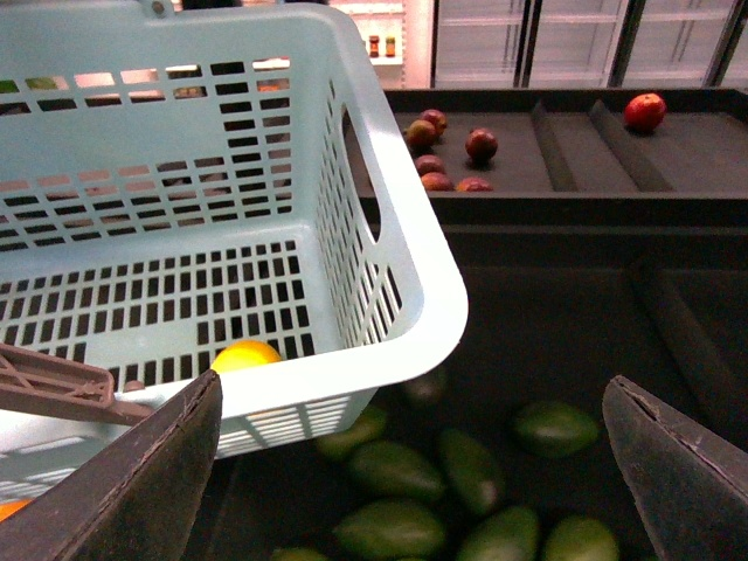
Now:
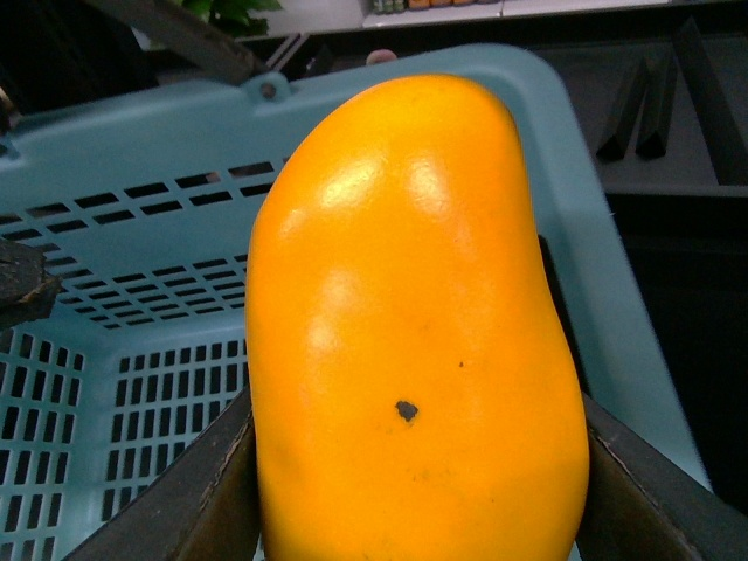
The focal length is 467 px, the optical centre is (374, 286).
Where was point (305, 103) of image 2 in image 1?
[188, 18]
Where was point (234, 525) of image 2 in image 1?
on the gripper
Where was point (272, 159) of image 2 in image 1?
[162, 64]
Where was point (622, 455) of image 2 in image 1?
on the gripper
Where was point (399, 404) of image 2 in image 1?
out of view
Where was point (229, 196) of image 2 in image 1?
[124, 102]
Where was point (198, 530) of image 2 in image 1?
on the gripper
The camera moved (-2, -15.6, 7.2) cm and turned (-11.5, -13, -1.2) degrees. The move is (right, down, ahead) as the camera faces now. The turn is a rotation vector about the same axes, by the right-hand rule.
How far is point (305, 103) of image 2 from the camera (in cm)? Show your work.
Same point in image 1: (188, 18)
Lens distortion: small
With the camera's turn undone = (188, 18) rotated by (11.5, 13, 1.2) degrees = (292, -104)
Parallax in y = -104 − 103 = -207 px
Pixels from centre = -104 − 286 = -390 px
Depth = (focal length × move down − pixels from centre × move ahead) / parallax = (467 × (-15.6) − (-390) × 7.2) / (-207) = (-7285.2 − (-2808)) / (-207) = -4477.2 / (-207) = 21.6 cm
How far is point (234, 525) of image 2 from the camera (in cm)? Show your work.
Same point in image 1: it moves with the camera, so can't triangulate
Estimated depth ≈ 7.2 cm
